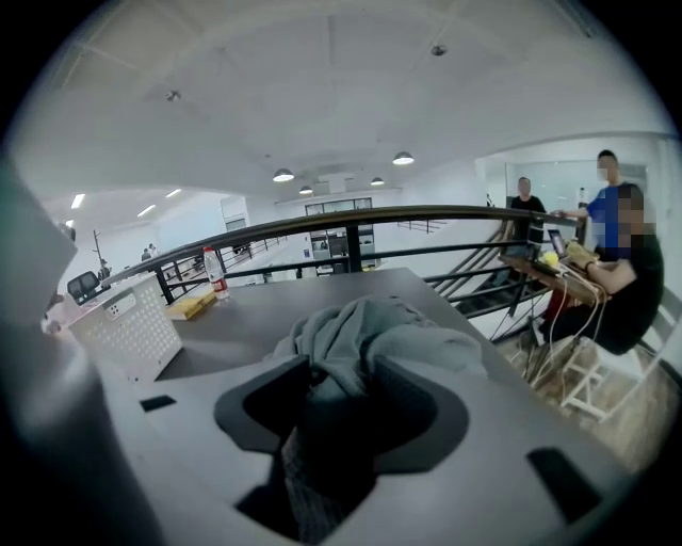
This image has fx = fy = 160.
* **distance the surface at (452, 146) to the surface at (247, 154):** 17.7 ft
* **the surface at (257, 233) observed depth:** 2.4 ft
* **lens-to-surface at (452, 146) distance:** 9.5 ft
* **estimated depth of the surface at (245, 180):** 13.0 ft
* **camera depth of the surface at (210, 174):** 8.5 ft
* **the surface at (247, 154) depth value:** 11.4 ft
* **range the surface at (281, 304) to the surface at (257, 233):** 1.4 ft
